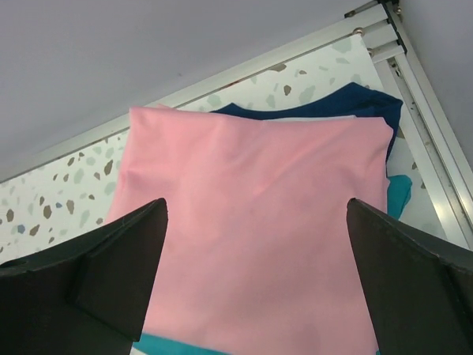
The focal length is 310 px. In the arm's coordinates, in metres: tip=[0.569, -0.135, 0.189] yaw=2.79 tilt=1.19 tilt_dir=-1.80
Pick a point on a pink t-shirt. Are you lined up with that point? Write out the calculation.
Pink t-shirt: pixel (253, 213)
Where the gripper would land if it went straight down: (295, 228)
Gap right in the picture ≈ -0.035 m
Gap up in the picture ≈ 0.013 m
Picture right, in the arm's axes = (cos(yaw), sin(yaw)) = (cos(2.79), sin(2.79)) = (-0.939, 0.344)
Picture up, in the arm's axes = (-sin(yaw), cos(yaw)) = (-0.344, -0.939)
Move = gap right * picture right + gap up * picture up = -0.035 * (-0.939, 0.344) + 0.013 * (-0.344, -0.939) = (0.028, -0.024) m
Target = tip + move = (0.569, -0.135) + (0.028, -0.024) = (0.597, -0.159) m
Distance to move = sqrt(0.028^2 + (-0.024)^2) = 0.037 m
Lined up (within 0.02 m)? 0.037 >= 0.02, so no
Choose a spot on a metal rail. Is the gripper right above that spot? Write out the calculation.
Metal rail: pixel (433, 155)
Where the gripper would land if it went straight down: (295, 228)
Gap right in the picture ≈ 0.124 m
Gap up in the picture ≈ 0.078 m
Picture right, in the arm's axes = (cos(yaw), sin(yaw)) = (cos(2.79), sin(2.79)) = (-0.939, 0.344)
Picture up, in the arm's axes = (-sin(yaw), cos(yaw)) = (-0.344, -0.939)
Move = gap right * picture right + gap up * picture up = 0.124 * (-0.939, 0.344) + 0.078 * (-0.344, -0.939) = (-0.143, -0.031) m
Target = tip + move = (0.569, -0.135) + (-0.143, -0.031) = (0.426, -0.166) m
Distance to move = sqrt((-0.143)^2 + (-0.031)^2) = 0.146 m
Lined up (within 0.02 m)? 0.146 >= 0.02, so no
